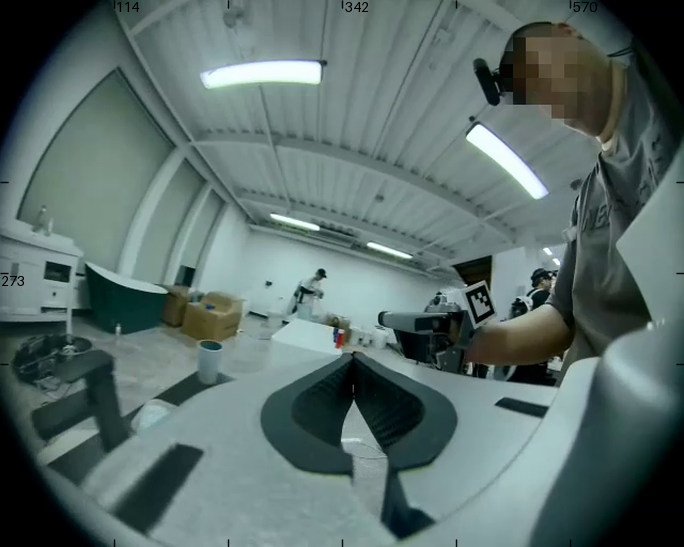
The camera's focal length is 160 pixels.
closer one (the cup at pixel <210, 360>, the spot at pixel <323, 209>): cup at pixel <210, 360>
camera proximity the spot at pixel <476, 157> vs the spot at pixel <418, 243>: spot at pixel <476, 157>
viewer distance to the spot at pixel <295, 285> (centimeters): 458
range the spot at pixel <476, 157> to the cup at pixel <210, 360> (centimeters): 260
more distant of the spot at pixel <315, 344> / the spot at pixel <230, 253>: spot at pixel <230, 253>
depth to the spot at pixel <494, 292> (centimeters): 257
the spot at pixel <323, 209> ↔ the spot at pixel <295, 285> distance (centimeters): 233
